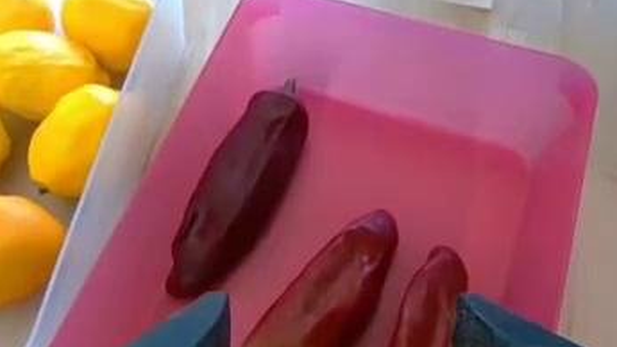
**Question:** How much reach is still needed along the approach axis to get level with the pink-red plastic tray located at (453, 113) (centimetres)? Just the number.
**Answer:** 23.5

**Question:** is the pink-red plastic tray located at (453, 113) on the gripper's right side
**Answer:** yep

